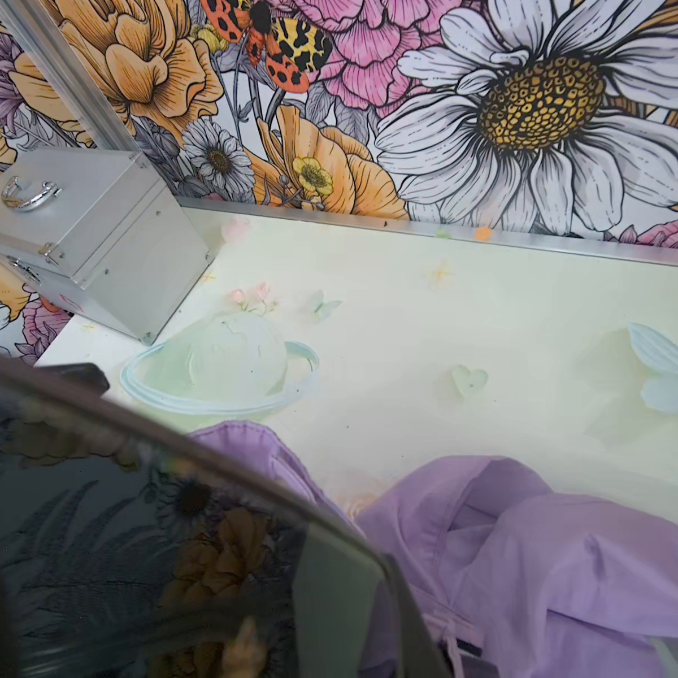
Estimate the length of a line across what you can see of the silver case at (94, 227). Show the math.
True size ≈ 27.6 cm
Opposite edges: (13, 165), (184, 296)
Size in pixels = sqrt((184 - 13)^2 + (296 - 165)^2) = 215 px
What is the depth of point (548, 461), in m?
0.33
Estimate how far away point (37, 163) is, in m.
0.50
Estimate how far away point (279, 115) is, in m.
0.48
